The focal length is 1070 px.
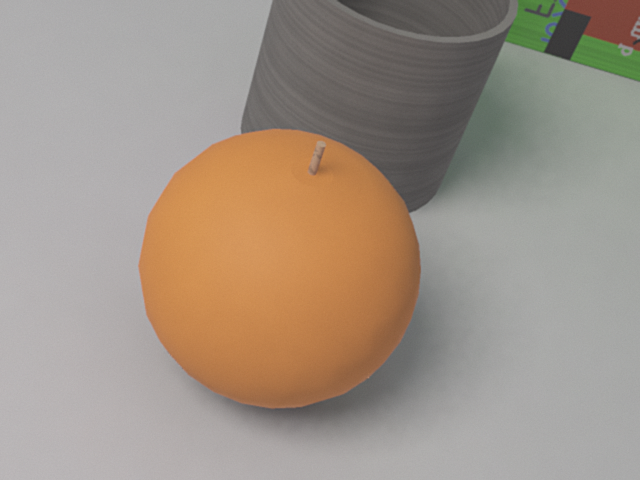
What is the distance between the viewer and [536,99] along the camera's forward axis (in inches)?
19.21

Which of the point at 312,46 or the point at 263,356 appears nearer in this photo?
the point at 263,356

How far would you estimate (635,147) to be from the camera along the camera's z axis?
481 mm

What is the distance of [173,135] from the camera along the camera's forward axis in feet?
1.331

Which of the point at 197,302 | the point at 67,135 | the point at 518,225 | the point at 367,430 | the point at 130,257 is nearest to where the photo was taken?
the point at 197,302

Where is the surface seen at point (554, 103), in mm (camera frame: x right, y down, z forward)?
(107, -62, 489)

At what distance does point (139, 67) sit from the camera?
16.93 inches

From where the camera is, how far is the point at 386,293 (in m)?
0.289

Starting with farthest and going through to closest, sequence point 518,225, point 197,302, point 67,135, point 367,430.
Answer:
point 518,225
point 67,135
point 367,430
point 197,302

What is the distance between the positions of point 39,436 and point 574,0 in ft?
1.063

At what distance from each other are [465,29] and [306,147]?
0.137 metres

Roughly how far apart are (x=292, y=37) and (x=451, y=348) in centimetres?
11.9

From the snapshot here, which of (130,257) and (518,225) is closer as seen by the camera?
(130,257)

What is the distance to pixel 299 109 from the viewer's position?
0.375 meters

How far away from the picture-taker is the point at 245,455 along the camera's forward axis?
31.3 centimetres

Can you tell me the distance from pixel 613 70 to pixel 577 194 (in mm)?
104

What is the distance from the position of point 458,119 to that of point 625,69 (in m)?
0.172

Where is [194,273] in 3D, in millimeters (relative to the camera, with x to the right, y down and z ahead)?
(-33, 9, 282)

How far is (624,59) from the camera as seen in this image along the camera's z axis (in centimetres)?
51.4

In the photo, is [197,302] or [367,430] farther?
[367,430]

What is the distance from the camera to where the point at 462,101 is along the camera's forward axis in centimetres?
37.4

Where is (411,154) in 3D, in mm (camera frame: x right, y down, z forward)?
(32, -30, 381)

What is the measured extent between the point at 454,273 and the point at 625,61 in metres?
0.186
